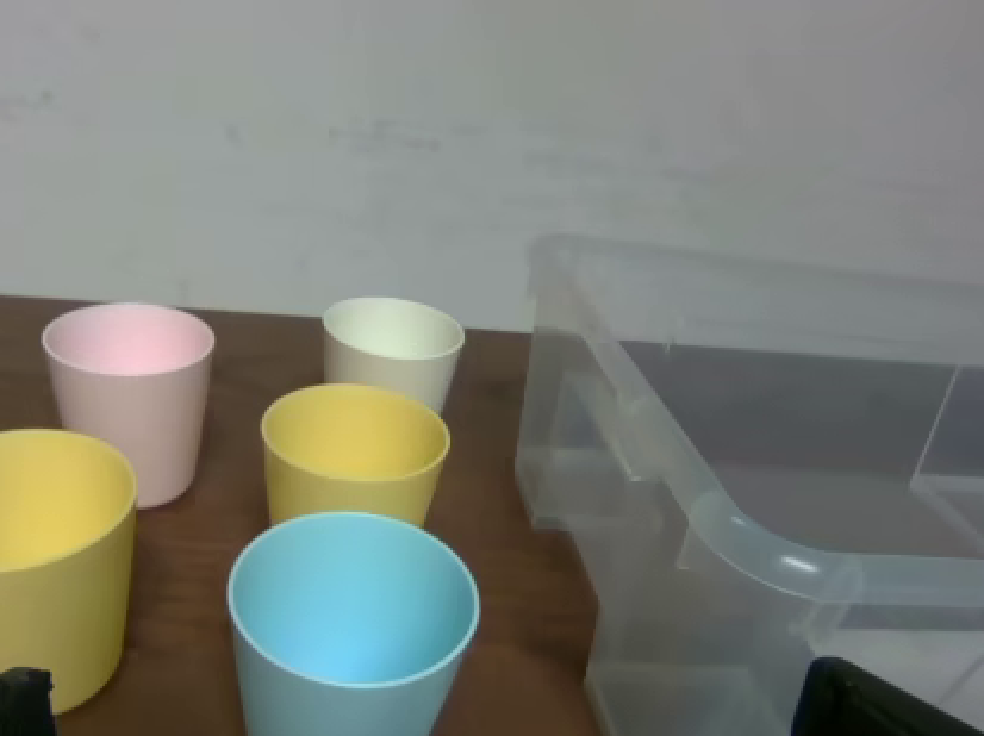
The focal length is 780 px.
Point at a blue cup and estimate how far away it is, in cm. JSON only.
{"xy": [353, 596], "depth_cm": 27.7}
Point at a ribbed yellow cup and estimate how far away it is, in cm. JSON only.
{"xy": [10, 510], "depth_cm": 29.1}
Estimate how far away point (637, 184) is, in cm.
58.3
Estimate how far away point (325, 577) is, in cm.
27.1
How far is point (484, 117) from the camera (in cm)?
54.5
